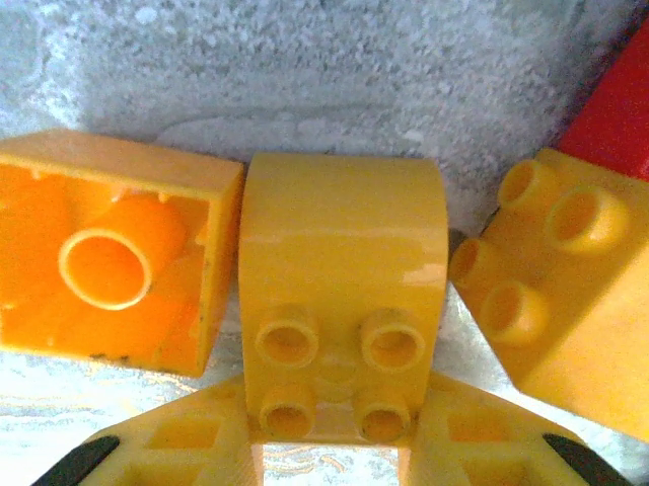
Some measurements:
Judging by eye, point column 174, row 16 is 6.3 cm from the camera.
The distance between the lens and point column 294, row 105 is 6.9 cm.
The distance from point column 487, row 191 to point column 263, row 423 is 5.9 cm.
The camera depth at point column 284, row 234 is 6.1 cm.
The real-world distance between point column 482, row 428 and point column 294, row 105 is approximately 6.6 cm.
